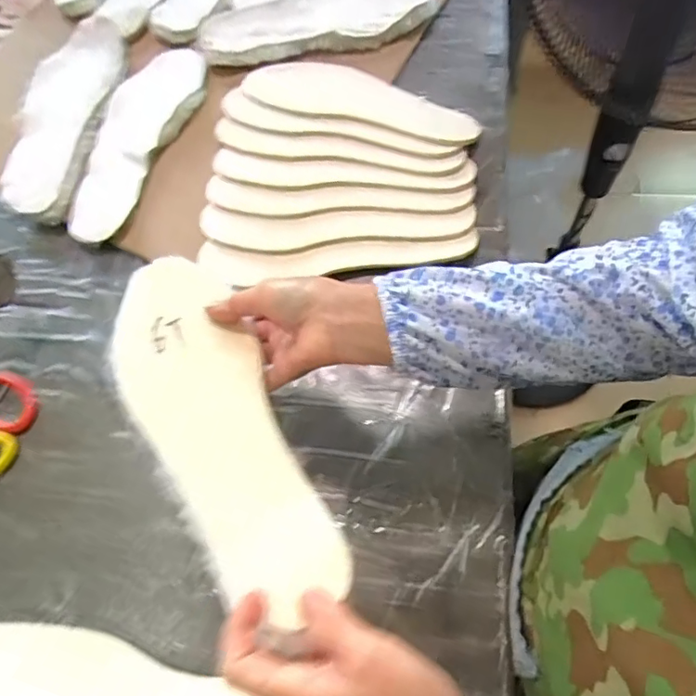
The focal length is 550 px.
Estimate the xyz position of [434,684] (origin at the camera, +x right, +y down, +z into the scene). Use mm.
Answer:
(42, 163, 268)

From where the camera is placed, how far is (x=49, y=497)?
49.5cm

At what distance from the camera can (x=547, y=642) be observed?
292 mm

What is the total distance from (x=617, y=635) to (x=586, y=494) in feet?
0.294

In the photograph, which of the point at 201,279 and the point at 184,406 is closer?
the point at 184,406

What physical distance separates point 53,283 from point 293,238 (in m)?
0.260

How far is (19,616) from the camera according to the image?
1.499 feet

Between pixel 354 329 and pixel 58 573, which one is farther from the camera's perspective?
pixel 58 573

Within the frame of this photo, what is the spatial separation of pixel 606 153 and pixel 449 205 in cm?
37.2

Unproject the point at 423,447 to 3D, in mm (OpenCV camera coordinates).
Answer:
(66, 87, 482)

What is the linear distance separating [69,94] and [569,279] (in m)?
0.612

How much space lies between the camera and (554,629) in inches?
11.34

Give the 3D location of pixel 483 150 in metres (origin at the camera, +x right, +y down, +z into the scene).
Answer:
(0.146, -0.213, 0.599)

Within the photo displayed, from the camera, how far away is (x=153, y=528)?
1.562 feet

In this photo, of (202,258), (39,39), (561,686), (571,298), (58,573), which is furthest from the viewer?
(39,39)

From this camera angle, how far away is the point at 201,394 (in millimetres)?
379

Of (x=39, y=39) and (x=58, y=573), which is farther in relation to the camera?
(x=39, y=39)

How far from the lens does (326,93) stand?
631 millimetres

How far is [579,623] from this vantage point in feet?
0.859

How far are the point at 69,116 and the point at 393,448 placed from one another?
527 millimetres

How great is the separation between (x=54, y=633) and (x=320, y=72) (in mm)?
609

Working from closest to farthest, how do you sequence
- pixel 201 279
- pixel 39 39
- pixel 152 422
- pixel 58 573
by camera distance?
pixel 152 422, pixel 201 279, pixel 58 573, pixel 39 39

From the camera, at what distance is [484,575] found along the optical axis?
0.436 meters
